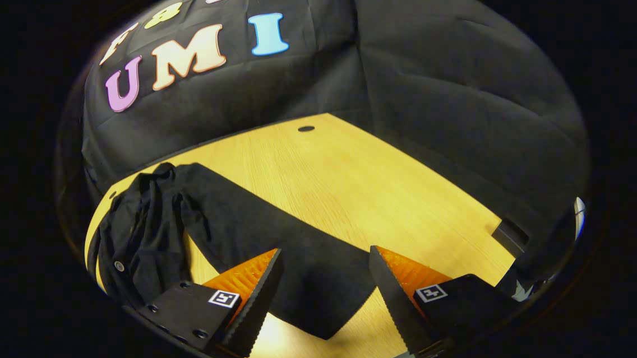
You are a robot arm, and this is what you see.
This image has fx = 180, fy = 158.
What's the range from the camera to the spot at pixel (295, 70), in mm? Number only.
665
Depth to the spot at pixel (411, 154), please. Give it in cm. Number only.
77.4
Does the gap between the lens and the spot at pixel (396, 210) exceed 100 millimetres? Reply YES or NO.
YES
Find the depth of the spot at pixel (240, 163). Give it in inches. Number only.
15.4
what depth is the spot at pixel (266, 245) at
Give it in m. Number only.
0.194
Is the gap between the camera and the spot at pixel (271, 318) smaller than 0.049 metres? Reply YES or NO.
NO
